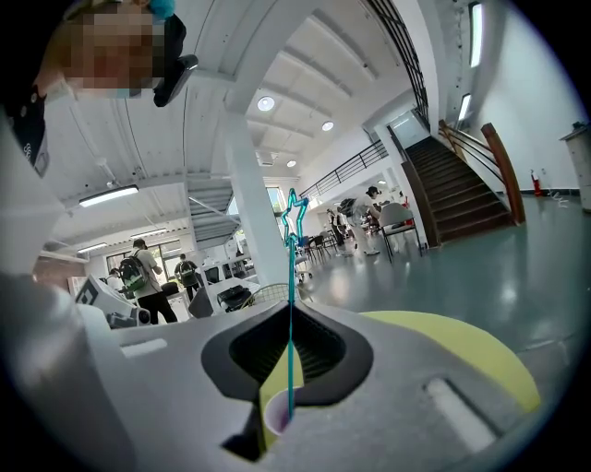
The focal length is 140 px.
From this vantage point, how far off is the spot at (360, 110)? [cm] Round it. 456 centimetres
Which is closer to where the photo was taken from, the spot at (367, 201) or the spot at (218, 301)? The spot at (218, 301)
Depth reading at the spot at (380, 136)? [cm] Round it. 180 centimetres
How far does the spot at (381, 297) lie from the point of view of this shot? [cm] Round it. 111 centimetres
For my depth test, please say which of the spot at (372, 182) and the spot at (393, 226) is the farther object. The spot at (372, 182)
